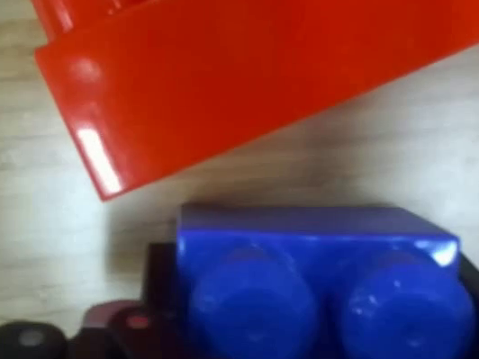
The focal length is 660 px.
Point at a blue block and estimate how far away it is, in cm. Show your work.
Location: (329, 300)
Edges: (184, 315), (473, 317)
Span in pixels = √((473 - 184)² + (317 - 315)²) = 289 px
True span ≈ 5.6 cm
Depth = focal length · true span / span in pixels = 660 · 5.6 / 289 = 12.8 cm
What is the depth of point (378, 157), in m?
0.182
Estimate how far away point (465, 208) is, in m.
0.184
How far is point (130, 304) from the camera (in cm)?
12.8
